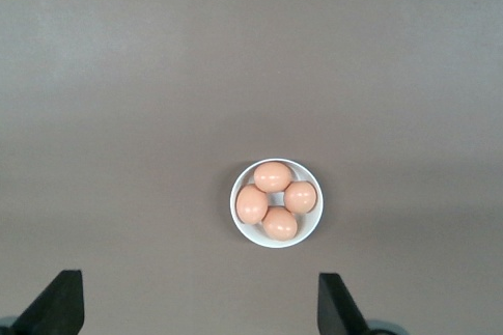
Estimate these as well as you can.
Can you tell how far the egg located at <273, 175> is from the camera? A rough figure will do. Answer in a sentence.
Looking through the camera, the egg located at <273, 175> is about 51 centimeters away.
I'm curious how wide the egg located at <273, 175> is. A rough figure will do. Answer in a sentence.
The egg located at <273, 175> measures 5 centimeters across.
Give me the depth of the bowl located at <307, 221>. A rough figure will do. Answer in a sentence.
Relative to the camera, the bowl located at <307, 221> sits at a depth of 53 centimeters.
